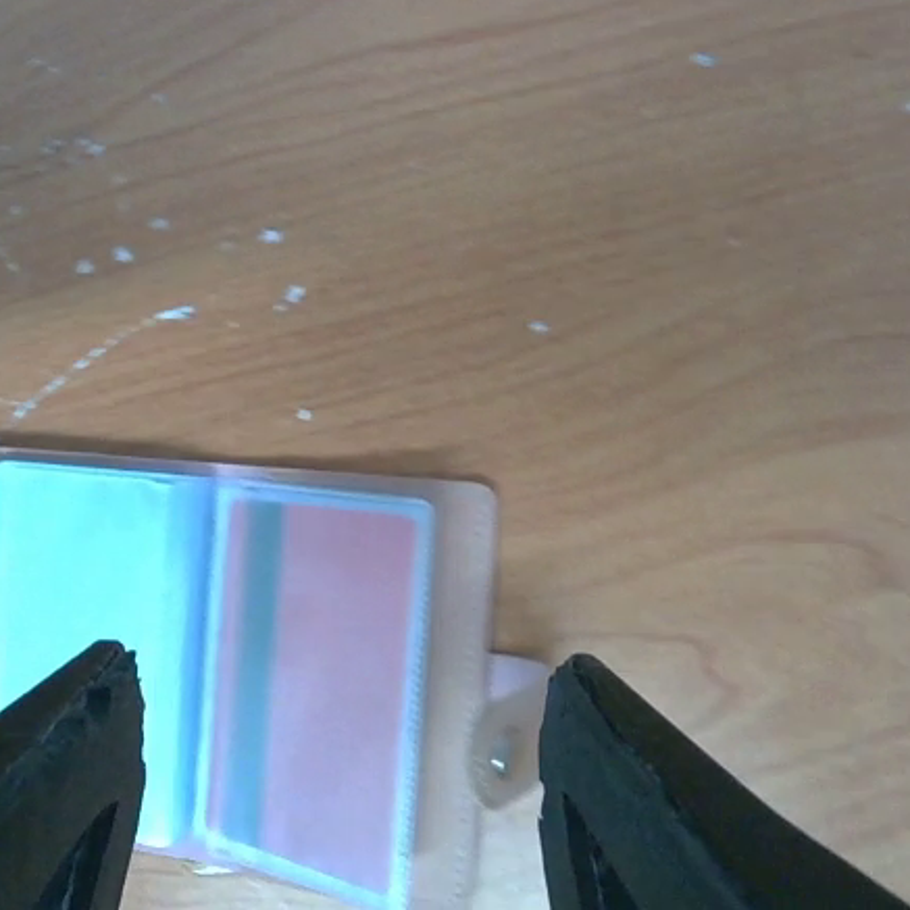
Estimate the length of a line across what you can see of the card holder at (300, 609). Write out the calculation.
True span ~ 10.2 cm
Opposite edges: (222, 865), (252, 466)
Apparent span = sqrt((252 - 222)**2 + (865 - 466)**2) = 400 px
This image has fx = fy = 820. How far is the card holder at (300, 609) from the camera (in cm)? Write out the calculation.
Distance = focal length * true span / apparent span = 820 * 10.2 / 400 = 20.9 cm
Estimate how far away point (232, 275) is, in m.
0.225
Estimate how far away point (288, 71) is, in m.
0.225
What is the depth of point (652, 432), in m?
0.194
